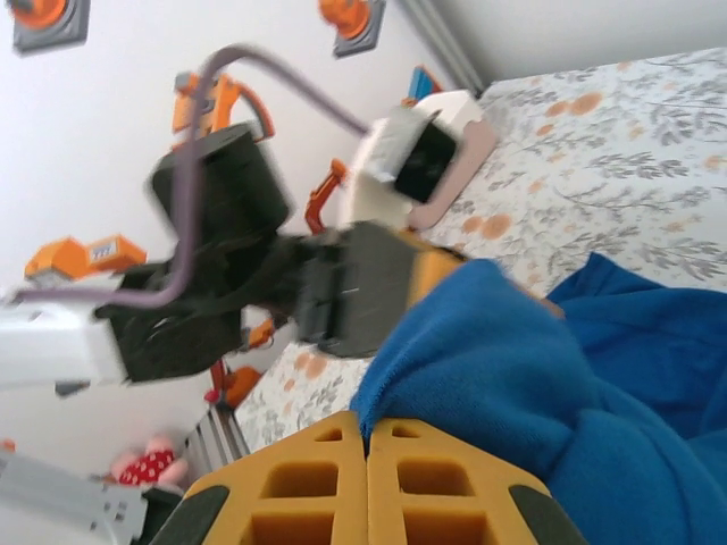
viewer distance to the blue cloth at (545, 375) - 10.2 centimeters
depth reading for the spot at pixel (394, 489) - 6.3 centimeters
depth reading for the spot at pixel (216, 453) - 66.8 centimeters
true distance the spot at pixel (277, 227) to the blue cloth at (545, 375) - 19.9 centimeters
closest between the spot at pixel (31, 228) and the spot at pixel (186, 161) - the spot at pixel (186, 161)
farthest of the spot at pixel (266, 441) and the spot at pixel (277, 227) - the spot at pixel (266, 441)
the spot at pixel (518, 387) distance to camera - 9.8 centimeters
